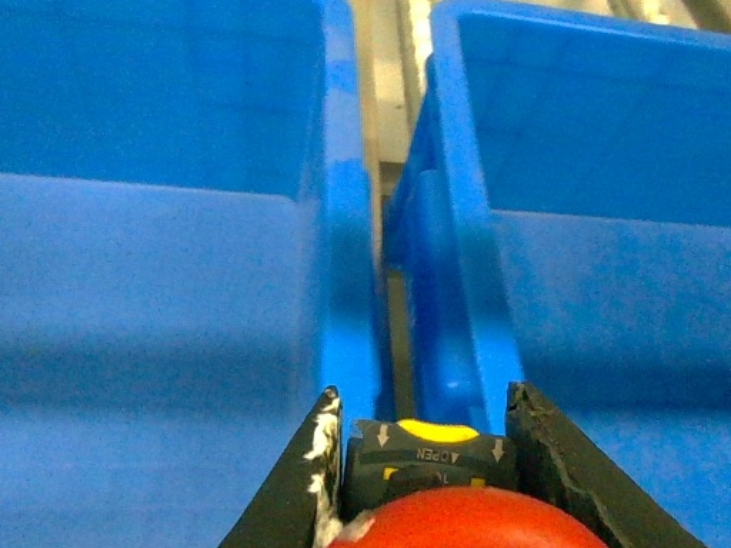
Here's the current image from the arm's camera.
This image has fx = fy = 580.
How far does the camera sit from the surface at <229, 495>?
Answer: roughly 0.301 meters
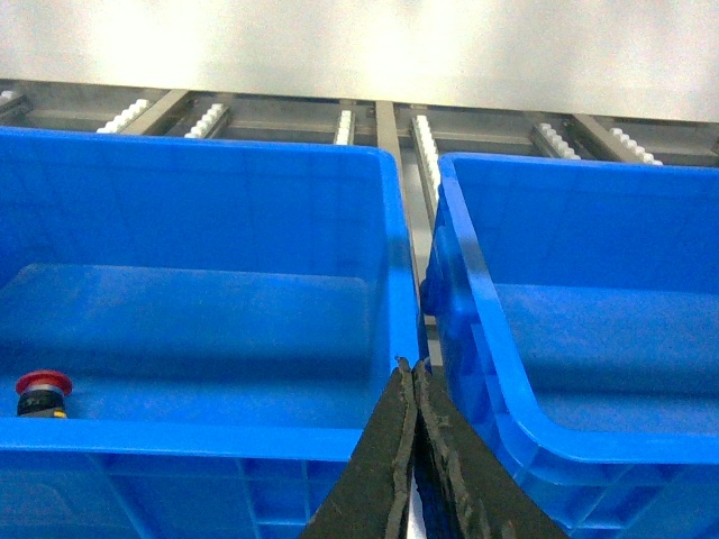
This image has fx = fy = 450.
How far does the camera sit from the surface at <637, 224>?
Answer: roughly 0.487 meters
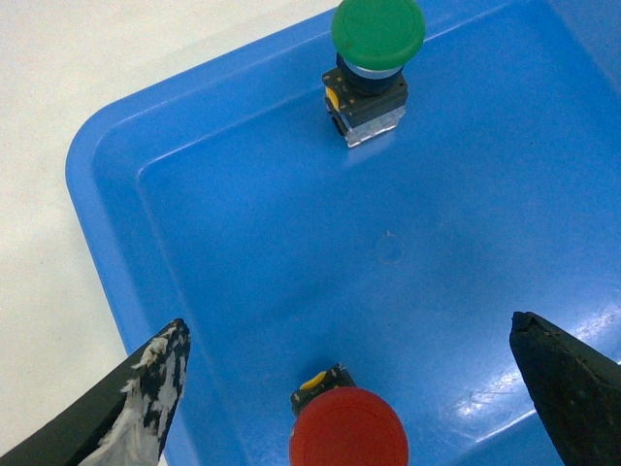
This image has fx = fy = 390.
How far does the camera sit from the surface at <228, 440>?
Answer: roughly 0.186 meters
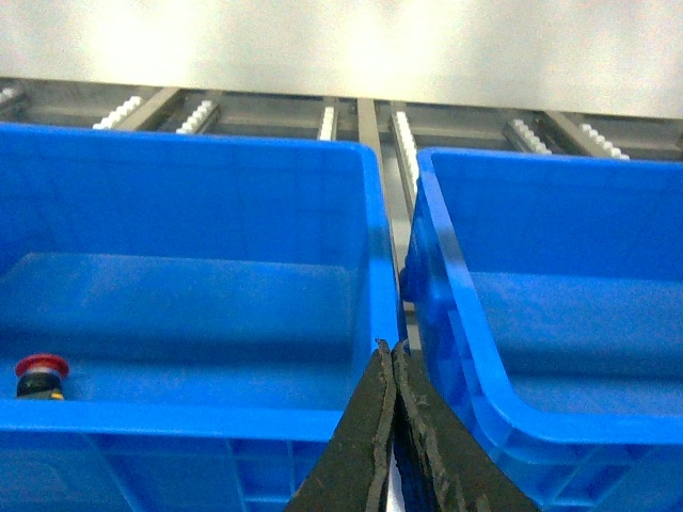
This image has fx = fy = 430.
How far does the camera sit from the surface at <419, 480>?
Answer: roughly 0.075 meters
